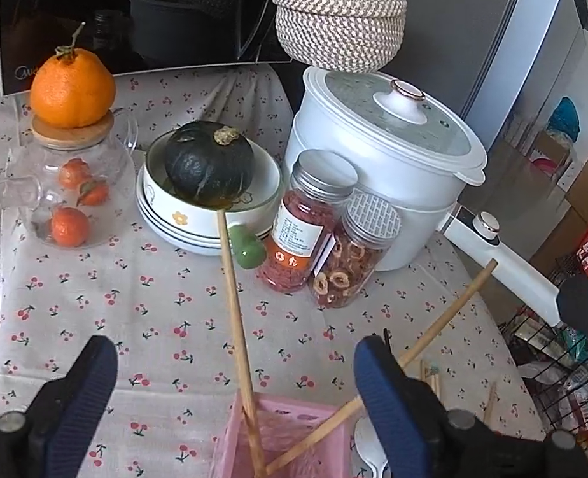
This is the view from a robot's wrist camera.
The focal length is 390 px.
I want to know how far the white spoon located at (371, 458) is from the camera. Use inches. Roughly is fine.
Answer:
The camera is 12 inches from the white spoon located at (371, 458).
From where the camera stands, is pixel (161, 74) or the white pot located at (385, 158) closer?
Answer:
The nearer one is the white pot located at (385, 158).
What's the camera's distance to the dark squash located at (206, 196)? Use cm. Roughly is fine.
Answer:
Depth: 38 centimetres.
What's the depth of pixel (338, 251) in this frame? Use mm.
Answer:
Looks like 377 millimetres.
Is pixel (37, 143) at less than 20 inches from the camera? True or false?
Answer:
True.
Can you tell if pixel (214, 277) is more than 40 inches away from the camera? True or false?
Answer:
False.
